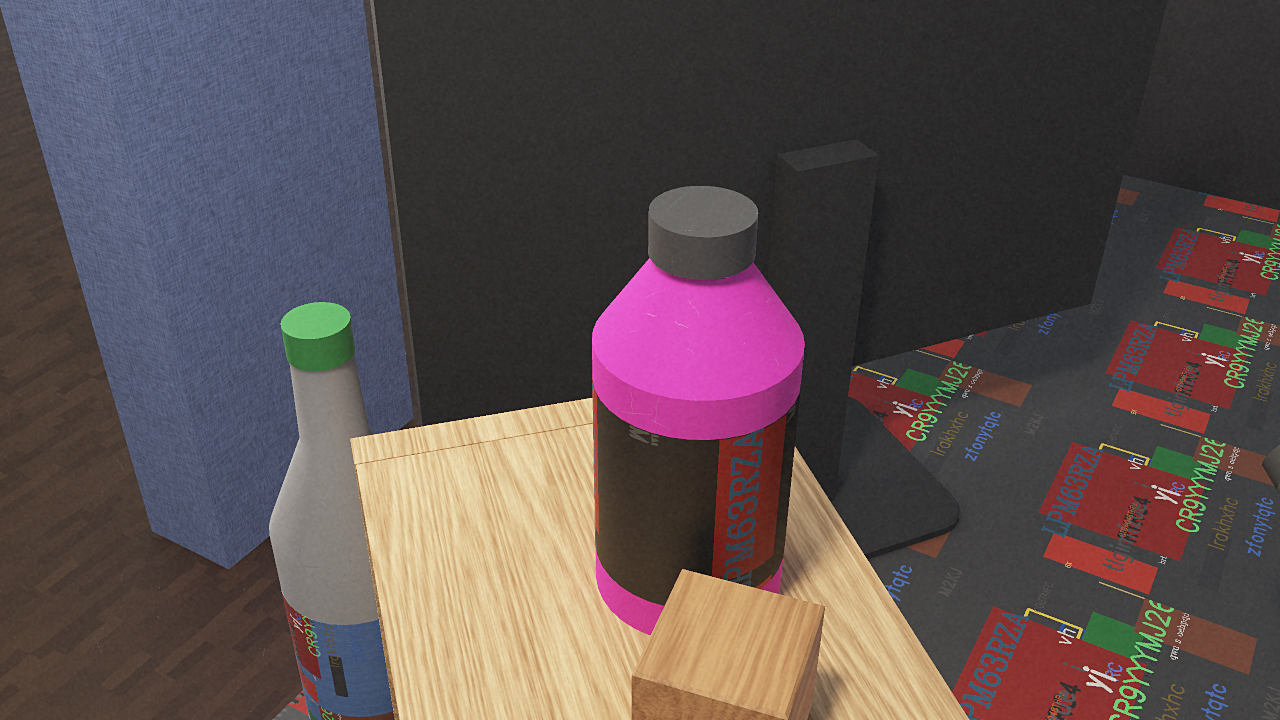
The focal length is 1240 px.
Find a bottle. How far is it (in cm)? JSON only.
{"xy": [693, 410], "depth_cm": 34.0}
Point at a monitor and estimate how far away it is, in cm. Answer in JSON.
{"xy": [792, 110], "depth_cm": 72.7}
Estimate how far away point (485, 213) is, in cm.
68.0
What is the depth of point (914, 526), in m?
0.869
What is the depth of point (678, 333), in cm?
33.8
